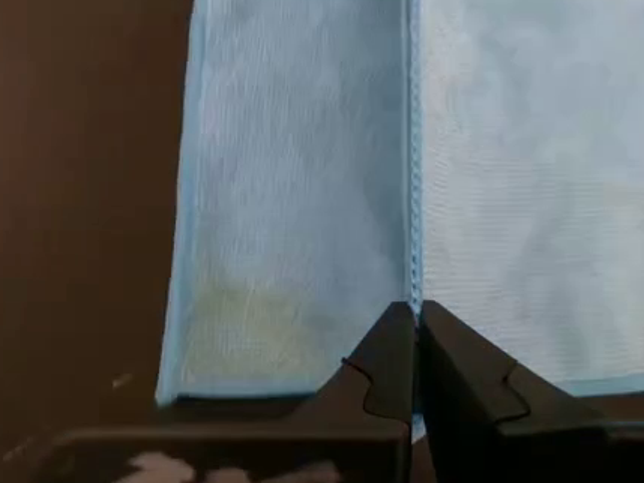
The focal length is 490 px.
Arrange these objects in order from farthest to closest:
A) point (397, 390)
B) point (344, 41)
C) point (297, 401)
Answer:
1. point (344, 41)
2. point (297, 401)
3. point (397, 390)

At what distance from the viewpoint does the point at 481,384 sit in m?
0.065

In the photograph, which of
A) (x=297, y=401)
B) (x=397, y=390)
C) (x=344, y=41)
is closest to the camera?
(x=397, y=390)

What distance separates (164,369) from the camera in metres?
0.151

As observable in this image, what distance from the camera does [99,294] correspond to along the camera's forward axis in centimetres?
16.2

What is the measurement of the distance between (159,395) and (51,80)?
0.389 feet

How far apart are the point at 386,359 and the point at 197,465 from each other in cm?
4.3

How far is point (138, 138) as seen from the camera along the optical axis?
0.574ft

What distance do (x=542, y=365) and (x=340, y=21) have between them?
0.133 m

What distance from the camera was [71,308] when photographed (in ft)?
0.530

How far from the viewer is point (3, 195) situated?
0.561 ft

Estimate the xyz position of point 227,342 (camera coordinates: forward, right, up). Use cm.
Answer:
(14.9, -2.8, -3.0)

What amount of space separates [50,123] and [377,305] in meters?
0.130

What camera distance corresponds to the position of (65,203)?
0.170 m

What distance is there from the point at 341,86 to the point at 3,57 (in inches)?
4.85

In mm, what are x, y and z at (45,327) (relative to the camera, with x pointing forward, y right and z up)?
(160, -86, -27)

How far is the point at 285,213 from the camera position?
0.511 ft

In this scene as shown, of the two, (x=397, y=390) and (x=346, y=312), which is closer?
(x=397, y=390)

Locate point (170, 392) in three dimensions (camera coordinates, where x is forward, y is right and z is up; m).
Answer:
(0.148, -0.044, -0.045)

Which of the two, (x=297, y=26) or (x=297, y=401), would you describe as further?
(x=297, y=26)

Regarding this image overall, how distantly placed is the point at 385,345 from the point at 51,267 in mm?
129

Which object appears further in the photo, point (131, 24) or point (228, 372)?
point (131, 24)

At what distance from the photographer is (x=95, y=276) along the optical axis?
0.164 metres
